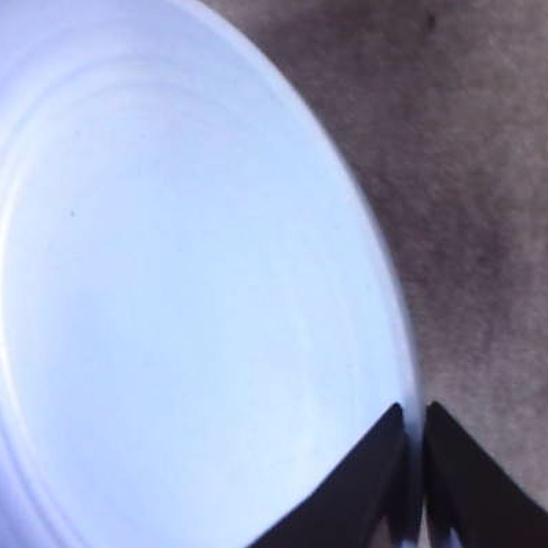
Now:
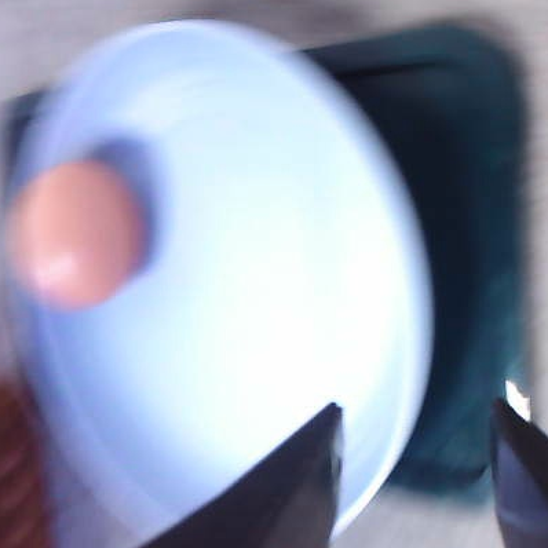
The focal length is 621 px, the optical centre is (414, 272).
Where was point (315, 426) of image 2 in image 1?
on the gripper
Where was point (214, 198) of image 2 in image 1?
out of view
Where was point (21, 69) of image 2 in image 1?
out of view
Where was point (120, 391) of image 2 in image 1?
out of view
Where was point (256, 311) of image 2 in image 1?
out of view
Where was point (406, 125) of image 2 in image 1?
out of view
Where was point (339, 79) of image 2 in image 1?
out of view
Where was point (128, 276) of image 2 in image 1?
out of view
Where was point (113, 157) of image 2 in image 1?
out of view
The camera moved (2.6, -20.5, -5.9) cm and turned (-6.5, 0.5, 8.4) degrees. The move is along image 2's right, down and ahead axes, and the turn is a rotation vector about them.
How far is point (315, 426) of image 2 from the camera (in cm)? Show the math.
Match in image 1: it moves with the camera, so can't triangulate
Depth ≈ 11.1 cm
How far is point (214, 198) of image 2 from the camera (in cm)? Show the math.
Match in image 1: out of view, so can't triangulate
Depth ≈ 25.2 cm
